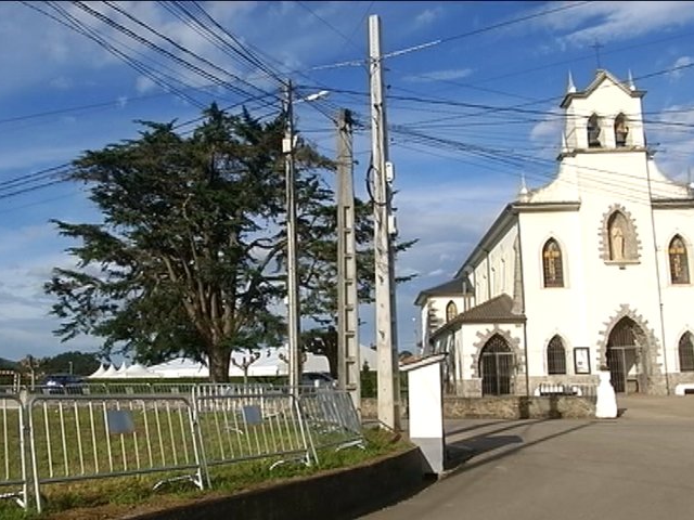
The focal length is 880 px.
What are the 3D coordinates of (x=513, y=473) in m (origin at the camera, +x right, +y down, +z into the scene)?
(2.70, 3.47, 14.30)

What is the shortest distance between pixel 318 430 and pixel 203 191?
2619cm

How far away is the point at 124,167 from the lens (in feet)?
120

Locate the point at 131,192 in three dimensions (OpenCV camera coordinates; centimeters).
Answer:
(-919, -289, 3729)

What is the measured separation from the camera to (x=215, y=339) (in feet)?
125

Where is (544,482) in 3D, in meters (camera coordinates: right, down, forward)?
(2.91, 3.28, 12.99)

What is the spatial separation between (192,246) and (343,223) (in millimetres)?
21675

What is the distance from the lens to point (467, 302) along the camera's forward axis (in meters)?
63.3

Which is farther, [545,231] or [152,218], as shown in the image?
[545,231]

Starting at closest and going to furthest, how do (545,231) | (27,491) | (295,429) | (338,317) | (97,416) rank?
(27,491) < (97,416) < (295,429) < (338,317) < (545,231)

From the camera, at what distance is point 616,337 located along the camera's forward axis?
43311 mm

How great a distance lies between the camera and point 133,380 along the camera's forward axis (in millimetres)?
53245

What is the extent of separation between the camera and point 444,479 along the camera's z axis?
14176mm

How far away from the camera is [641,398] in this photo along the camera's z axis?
39.4m

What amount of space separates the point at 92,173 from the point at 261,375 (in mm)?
31962

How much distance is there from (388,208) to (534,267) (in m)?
28.4

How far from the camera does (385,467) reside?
12.0 m

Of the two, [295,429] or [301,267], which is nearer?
[295,429]

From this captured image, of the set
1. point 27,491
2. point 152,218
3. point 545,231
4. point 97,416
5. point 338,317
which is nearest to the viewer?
point 27,491

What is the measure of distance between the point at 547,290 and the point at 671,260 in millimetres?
6412

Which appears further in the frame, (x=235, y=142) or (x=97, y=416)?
(x=235, y=142)

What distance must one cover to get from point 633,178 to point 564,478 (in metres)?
33.2

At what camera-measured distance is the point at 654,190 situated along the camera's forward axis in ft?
146
